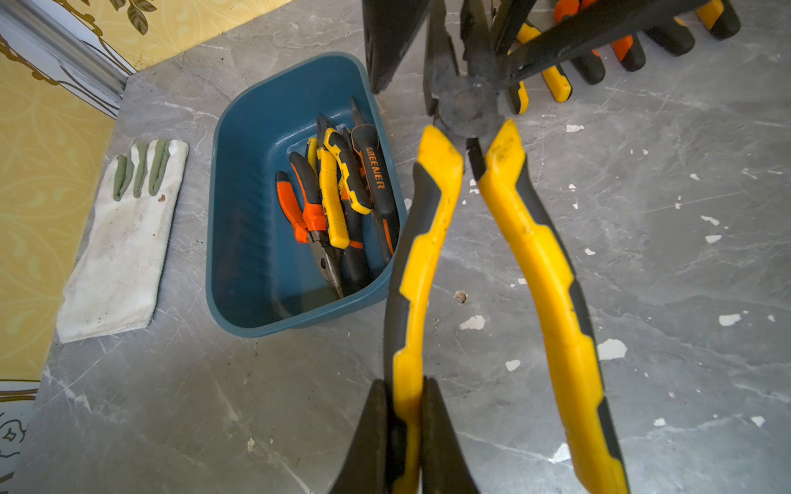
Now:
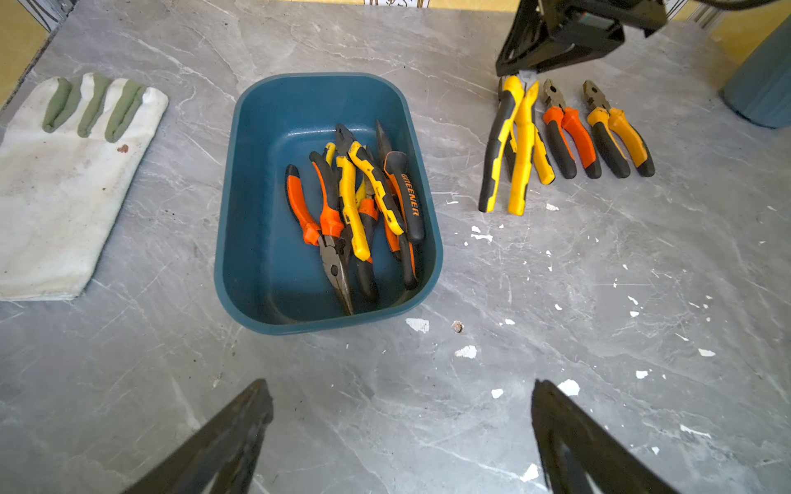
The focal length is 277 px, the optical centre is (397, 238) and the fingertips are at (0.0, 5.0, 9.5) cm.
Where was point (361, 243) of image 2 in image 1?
[337, 231]
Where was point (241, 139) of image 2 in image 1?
[223, 164]
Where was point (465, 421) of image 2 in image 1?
[476, 399]
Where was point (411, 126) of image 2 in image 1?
[370, 92]
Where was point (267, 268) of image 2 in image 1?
[271, 273]
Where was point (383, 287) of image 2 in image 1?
[376, 269]
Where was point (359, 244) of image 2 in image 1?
[334, 233]
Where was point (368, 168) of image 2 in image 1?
[336, 152]
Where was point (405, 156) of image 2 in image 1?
[372, 127]
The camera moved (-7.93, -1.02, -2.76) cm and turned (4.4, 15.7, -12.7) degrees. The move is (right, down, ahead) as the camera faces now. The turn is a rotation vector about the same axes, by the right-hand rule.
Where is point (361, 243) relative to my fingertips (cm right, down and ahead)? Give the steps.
Same point in image 1: (337, 231)
Lens distortion: small
Without the rotation = (337, 231) rotated by (-4.4, -15.7, 12.7) degrees = (252, 229)
Disparity in x = 252 - 361 = -109 px
Pixels from centre = 252 - 397 = -145 px
Depth = (focal length * move right - pixels from centre * move ahead) / disparity = (277 * (-7.93) - (-145) * (-2.76)) / (-109) = (-2196.61 - 400.2) / (-109) = -2596.81 / (-109) = 23.8 cm
Right of the camera = (x - centre x) * depth / focal length = (361 - 397) * 23.8 / 277 = -3.1 cm
Down from the camera = (y - centre y) * depth / focal length = (243 - 238) * 23.8 / 277 = 0.4 cm
Offset = (right, down, depth) - fingertips = (-3.1, 0.4, 23.8) - (0.0, 5.0, 9.5) = (-3.1, -4.6, 14.3) cm
Between the fingers? no
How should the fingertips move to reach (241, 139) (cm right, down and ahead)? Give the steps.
Same point in image 1: (223, 164)
Lens distortion: small
Without the rotation = (223, 164) rotated by (-4.4, -15.7, 12.7) degrees = (125, 118)
Disparity in x = 125 - 241 = -116 px
Pixels from centre = 125 - 397 = -272 px
Depth = (focal length * move right - pixels from centre * move ahead) / disparity = (277 * (-7.93) - (-272) * (-2.76)) / (-116) = (-2196.61 - 750.72) / (-116) = -2947.33 / (-116) = 25.4 cm
Right of the camera ≈ -14.4 cm
Down from the camera ≈ -8.5 cm
Offset = (right, down, depth) - fingertips = (-14.4, -8.5, 25.4) - (0.0, 5.0, 9.5) = (-14.4, -13.5, 15.9) cm
Between the fingers? no
